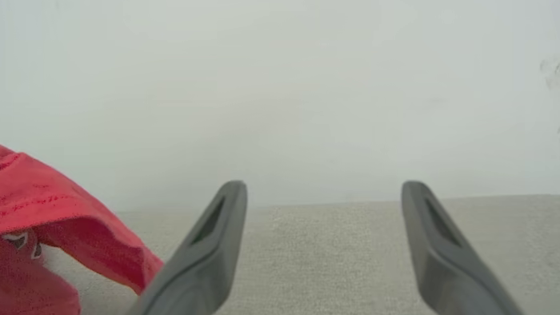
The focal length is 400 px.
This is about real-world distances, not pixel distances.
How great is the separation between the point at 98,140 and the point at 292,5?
390mm

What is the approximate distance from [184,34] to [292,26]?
0.526 feet

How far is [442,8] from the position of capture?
530mm

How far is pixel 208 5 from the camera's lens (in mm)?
575

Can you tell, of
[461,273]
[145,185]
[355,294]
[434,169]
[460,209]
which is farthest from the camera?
[145,185]

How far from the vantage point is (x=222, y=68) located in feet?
1.989

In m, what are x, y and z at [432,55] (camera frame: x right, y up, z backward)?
(0.222, 0.149, -0.554)

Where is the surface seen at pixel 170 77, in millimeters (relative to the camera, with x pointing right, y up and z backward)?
(-167, 123, -623)

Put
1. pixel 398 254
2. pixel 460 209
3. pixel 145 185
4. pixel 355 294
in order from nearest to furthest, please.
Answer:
pixel 355 294 < pixel 398 254 < pixel 460 209 < pixel 145 185

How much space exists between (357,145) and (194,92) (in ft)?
0.882

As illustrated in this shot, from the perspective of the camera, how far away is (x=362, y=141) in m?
0.616

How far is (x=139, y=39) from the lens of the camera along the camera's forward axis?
1.996 feet

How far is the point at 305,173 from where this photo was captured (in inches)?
25.60

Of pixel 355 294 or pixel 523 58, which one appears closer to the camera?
pixel 355 294

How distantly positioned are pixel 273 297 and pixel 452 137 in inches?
16.68

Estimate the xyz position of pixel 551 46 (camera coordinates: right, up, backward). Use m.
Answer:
(0.390, 0.160, -0.525)

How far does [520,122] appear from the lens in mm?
569

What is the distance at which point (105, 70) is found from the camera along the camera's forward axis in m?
0.635

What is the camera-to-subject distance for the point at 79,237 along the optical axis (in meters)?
0.218

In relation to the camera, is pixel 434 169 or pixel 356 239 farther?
pixel 434 169

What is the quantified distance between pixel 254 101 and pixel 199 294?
0.550 m

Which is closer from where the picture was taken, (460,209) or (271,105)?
(460,209)

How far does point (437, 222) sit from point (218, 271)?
51 mm
